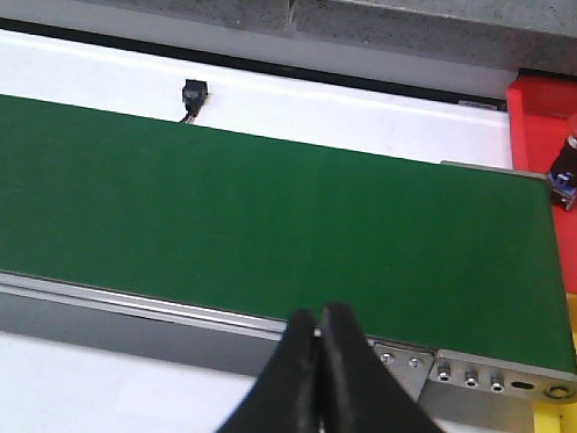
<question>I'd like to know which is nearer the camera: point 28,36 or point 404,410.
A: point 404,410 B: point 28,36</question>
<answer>A: point 404,410</answer>
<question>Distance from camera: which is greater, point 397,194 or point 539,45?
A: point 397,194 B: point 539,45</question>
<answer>B: point 539,45</answer>
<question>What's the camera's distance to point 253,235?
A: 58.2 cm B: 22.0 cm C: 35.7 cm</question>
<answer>C: 35.7 cm</answer>
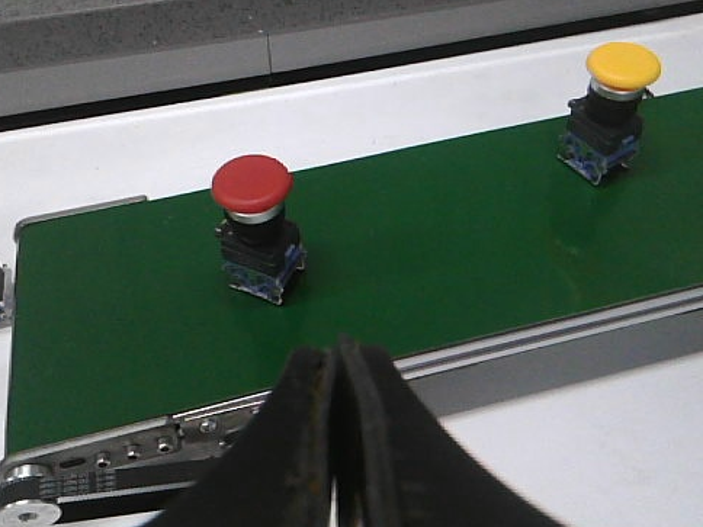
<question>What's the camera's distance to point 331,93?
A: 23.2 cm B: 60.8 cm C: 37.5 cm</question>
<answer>B: 60.8 cm</answer>
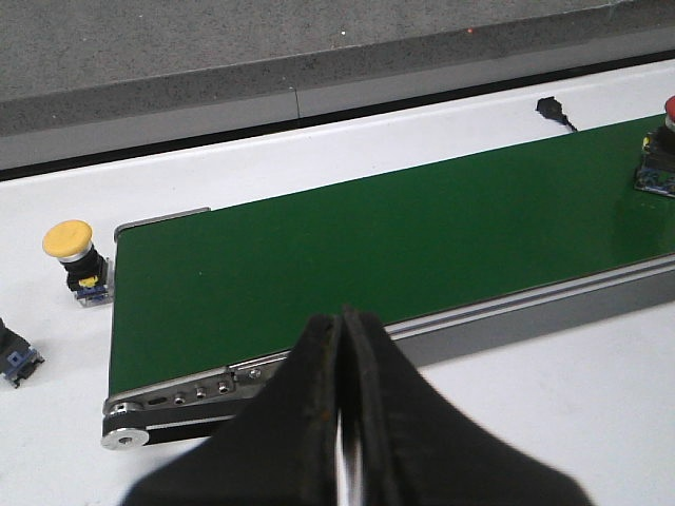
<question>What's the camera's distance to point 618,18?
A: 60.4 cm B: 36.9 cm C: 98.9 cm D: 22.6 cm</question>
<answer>A: 60.4 cm</answer>
